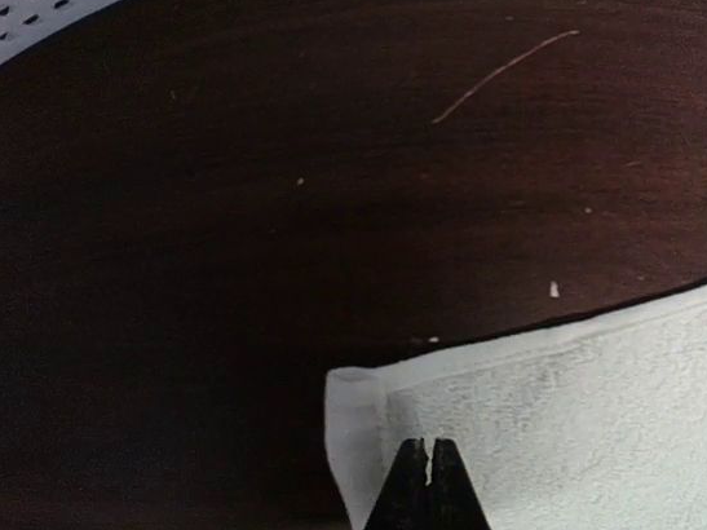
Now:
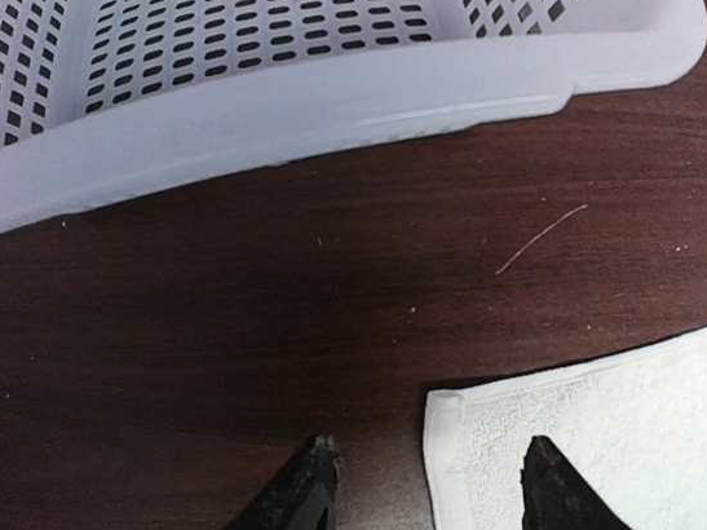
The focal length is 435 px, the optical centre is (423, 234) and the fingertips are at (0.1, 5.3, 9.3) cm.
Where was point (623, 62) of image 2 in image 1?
out of view
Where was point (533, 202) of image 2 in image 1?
[493, 22]
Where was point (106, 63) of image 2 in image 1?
out of view
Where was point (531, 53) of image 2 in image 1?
out of view
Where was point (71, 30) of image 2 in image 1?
out of view
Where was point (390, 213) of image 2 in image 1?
[273, 45]
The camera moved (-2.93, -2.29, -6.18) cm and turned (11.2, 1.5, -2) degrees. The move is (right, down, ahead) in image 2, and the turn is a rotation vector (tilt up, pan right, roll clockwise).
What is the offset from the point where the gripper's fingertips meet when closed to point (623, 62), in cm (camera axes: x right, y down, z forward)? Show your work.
In image 1: out of view, so can't triangulate
Depth by eye: about 8.1 cm
Right of the camera: about 4.3 cm
Down from the camera: about -3.6 cm
From the fingertips = (right, down, depth) - fingertips = (4.3, -3.6, 8.1) - (0.1, 5.3, 9.3) = (4.2, -8.9, -1.2) cm
If I closed now, would that point be between the fingertips? no
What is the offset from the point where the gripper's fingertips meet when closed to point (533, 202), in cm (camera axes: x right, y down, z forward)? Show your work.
In image 1: (493, 22)
Lens distortion: too large to triangulate
Depth by eye: about 18.5 cm
Right of the camera = (x - centre x) * depth / focal length = (533 - 423) * 18.5 / 435 = 4.7 cm
Down from the camera = (y - centre y) * depth / focal length = (202 - 234) * 18.5 / 435 = -1.4 cm
From the fingertips = (right, down, depth) - fingertips = (4.7, -1.4, 18.5) - (0.1, 5.3, 9.3) = (4.6, -6.7, 9.2) cm
If I closed now, would that point be between the fingertips? no
